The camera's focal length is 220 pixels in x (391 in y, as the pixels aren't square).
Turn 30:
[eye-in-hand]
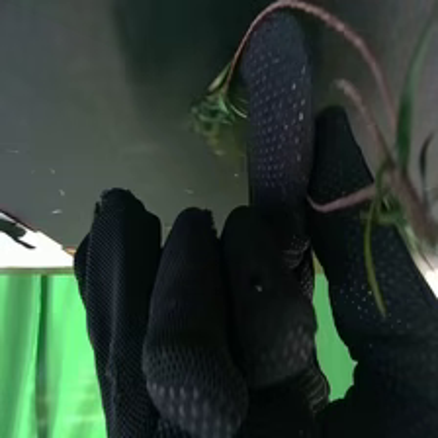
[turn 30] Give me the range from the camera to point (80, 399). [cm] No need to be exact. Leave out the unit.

106

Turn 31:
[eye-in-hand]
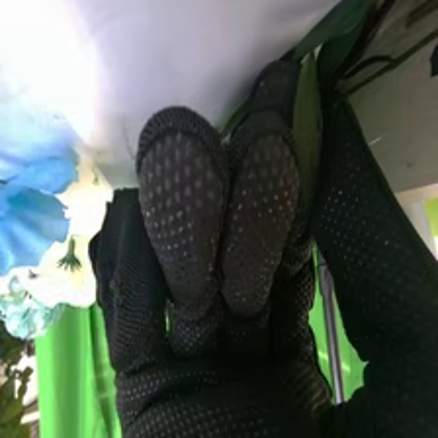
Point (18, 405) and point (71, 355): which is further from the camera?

point (18, 405)

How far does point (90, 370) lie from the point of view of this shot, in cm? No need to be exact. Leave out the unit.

107

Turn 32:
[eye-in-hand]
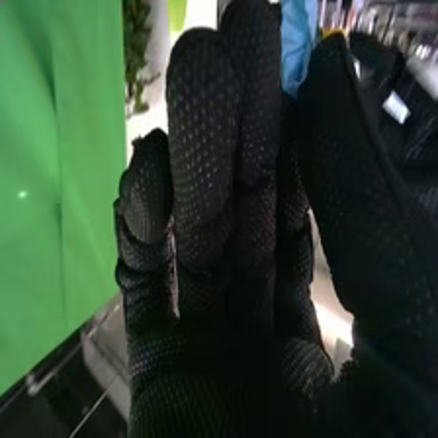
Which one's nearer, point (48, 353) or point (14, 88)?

point (14, 88)

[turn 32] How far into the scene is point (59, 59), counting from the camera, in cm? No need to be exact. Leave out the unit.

94

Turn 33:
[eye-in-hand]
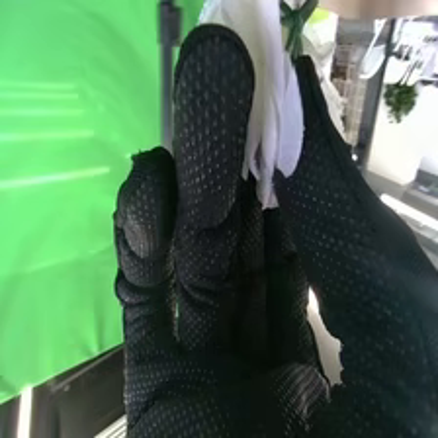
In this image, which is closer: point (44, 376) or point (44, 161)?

point (44, 161)

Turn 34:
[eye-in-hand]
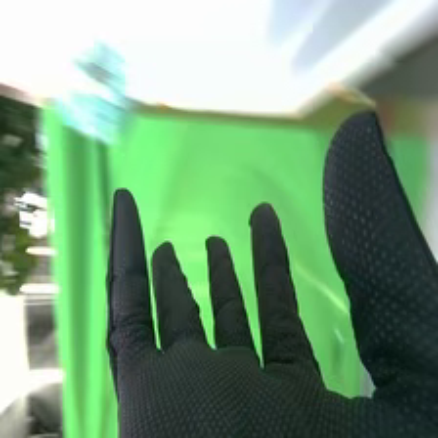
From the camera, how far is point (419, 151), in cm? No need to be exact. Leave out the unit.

109

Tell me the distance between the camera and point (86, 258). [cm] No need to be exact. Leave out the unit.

109

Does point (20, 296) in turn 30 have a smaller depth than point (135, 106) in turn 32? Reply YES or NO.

YES

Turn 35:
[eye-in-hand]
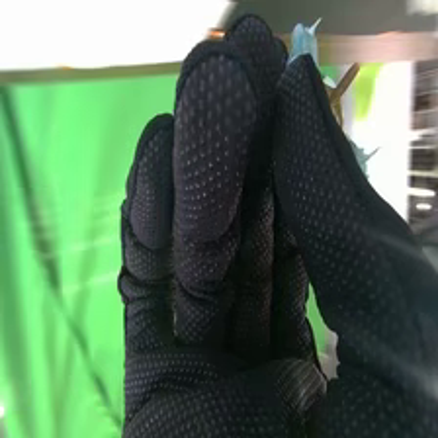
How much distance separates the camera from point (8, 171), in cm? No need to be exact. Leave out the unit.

94

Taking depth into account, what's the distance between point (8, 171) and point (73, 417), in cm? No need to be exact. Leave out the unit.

69

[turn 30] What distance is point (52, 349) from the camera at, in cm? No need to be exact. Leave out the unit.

108

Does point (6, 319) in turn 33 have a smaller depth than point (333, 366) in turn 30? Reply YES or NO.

YES

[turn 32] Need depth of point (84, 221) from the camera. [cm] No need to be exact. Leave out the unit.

109

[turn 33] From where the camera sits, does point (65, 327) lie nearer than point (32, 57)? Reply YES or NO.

NO

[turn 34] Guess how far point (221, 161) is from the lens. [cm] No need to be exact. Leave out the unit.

108

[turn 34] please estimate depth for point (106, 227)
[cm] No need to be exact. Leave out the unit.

110

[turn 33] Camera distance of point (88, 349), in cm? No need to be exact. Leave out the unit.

113

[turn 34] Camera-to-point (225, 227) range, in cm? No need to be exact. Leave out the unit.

109

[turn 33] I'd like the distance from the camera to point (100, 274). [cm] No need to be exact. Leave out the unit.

108

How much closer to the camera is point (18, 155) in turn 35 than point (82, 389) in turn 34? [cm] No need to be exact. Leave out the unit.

16

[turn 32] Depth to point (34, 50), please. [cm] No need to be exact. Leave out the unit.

87

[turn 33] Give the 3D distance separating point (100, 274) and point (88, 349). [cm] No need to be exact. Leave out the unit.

25

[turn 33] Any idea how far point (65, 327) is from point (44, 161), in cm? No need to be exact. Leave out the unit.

46

